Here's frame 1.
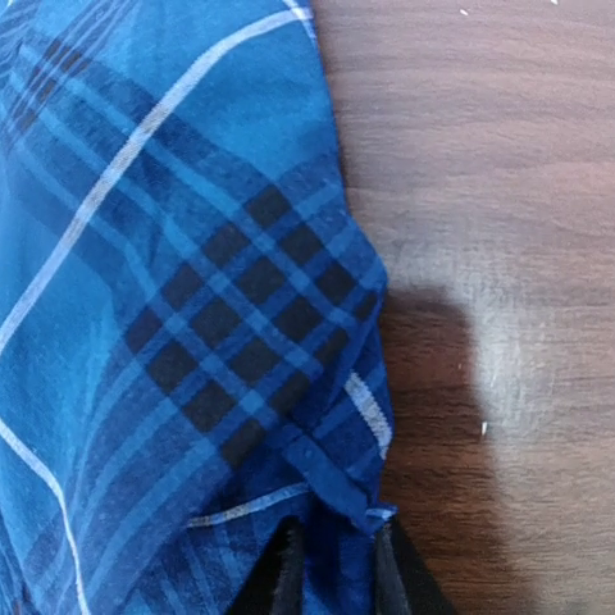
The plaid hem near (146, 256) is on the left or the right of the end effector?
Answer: Left.
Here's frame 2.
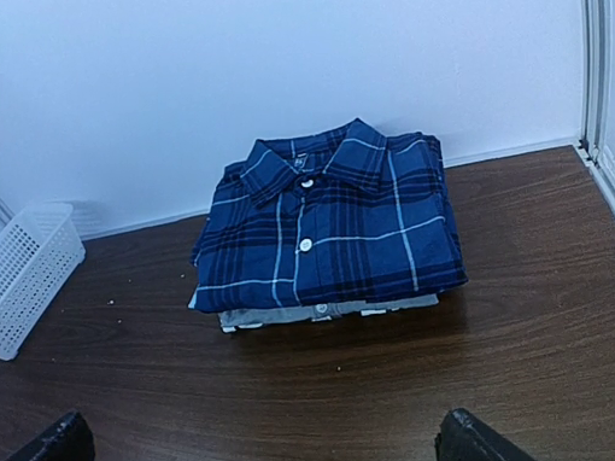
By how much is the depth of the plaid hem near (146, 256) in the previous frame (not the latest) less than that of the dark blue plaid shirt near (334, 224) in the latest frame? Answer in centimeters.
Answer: 28.8 centimeters.
